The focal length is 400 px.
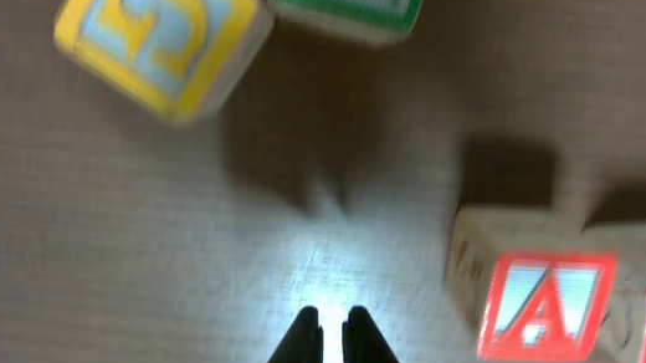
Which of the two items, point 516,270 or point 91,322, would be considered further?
point 91,322

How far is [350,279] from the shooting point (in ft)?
0.419

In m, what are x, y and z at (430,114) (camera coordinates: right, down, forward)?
(0.030, -0.019, 0.114)

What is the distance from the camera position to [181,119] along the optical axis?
0.275ft

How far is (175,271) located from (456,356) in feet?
0.320

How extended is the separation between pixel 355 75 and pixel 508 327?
0.076 meters

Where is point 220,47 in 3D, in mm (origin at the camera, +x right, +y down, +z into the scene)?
(-20, -26, 80)

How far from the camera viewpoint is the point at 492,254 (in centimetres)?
9.6

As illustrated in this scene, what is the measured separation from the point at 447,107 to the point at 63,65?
0.106 metres

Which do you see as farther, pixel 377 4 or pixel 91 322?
pixel 91 322

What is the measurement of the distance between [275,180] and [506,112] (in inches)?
2.71

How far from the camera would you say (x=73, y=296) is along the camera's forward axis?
0.129 m

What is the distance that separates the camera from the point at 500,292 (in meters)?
0.095

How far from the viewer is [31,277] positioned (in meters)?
0.127

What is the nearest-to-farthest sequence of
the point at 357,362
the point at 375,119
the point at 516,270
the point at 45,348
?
the point at 357,362, the point at 516,270, the point at 375,119, the point at 45,348

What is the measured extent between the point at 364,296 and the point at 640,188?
0.091m

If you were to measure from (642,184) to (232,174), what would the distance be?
12.3cm

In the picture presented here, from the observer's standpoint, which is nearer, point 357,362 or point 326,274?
point 357,362

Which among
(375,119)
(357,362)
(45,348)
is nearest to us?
(357,362)

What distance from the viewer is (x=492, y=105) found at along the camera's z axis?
0.371ft

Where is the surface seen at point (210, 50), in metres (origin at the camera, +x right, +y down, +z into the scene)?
(-0.022, -0.026, 0.080)

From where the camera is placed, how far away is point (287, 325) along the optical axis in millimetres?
132

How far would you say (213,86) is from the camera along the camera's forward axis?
84 millimetres
